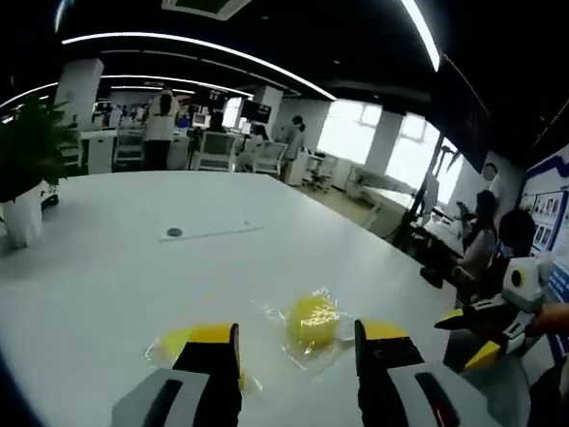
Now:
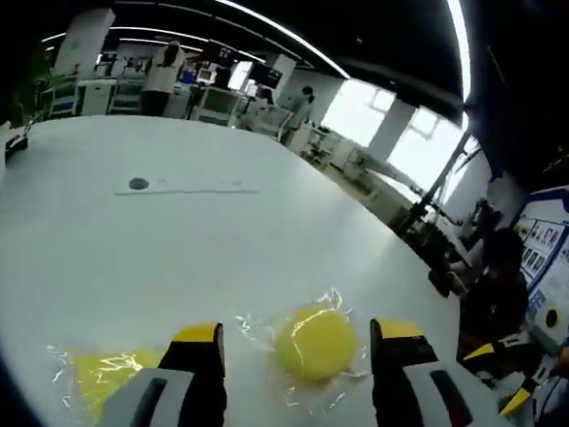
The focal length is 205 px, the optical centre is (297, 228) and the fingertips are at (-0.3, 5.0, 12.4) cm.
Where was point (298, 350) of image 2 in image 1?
[302, 325]
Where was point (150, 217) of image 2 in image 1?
[189, 255]
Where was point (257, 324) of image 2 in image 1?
[275, 311]
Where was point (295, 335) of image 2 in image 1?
[298, 313]
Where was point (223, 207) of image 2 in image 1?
[241, 243]
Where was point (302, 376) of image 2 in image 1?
[306, 343]
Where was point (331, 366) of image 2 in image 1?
[327, 335]
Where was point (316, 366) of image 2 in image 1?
[316, 335]
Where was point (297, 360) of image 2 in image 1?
[301, 329]
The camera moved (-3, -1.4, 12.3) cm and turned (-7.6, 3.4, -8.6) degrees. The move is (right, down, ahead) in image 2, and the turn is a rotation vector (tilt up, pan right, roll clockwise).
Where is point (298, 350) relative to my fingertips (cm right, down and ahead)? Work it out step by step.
In image 1: (302, 325)
Lens distortion: too large to triangulate
Depth by eye ≈ 15.6 cm
Right of the camera ≈ 0.1 cm
Down from the camera ≈ 10.6 cm
From the fingertips = (right, down, depth) - fingertips = (0.1, 10.6, 15.6) - (-0.3, 5.0, 12.4) = (0.4, 5.6, 3.2) cm
Between the fingers? no
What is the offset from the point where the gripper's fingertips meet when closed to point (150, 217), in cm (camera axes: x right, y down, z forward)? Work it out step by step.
In image 1: (189, 255)
Lens distortion: too large to triangulate
Depth by eye ≈ 23.7 cm
Right of the camera ≈ -20.9 cm
Down from the camera ≈ -1.6 cm
From the fingertips = (right, down, depth) - fingertips = (-20.9, -1.6, 23.7) - (-0.3, 5.0, 12.4) = (-20.6, -6.6, 11.3) cm
Between the fingers? no
